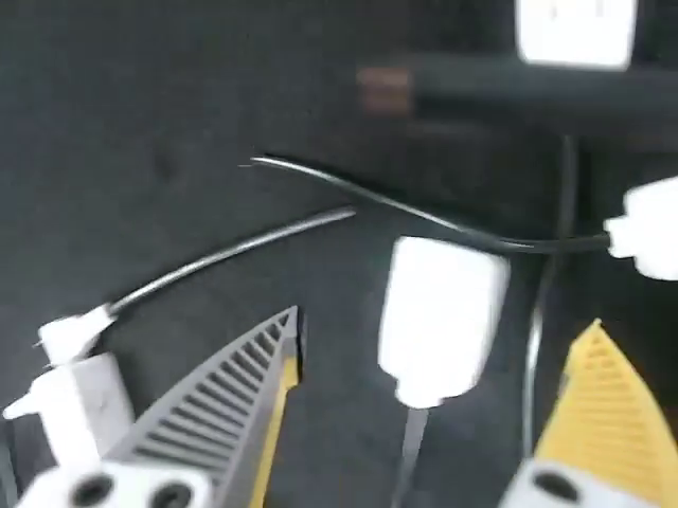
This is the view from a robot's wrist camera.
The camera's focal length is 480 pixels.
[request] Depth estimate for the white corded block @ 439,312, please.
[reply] 160 millimetres
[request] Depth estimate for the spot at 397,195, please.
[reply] 188 millimetres
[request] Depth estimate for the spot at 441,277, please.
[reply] 160 millimetres
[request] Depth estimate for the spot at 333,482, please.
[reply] 209 millimetres
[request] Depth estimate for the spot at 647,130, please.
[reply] 155 millimetres
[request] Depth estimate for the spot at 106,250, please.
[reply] 247 millimetres
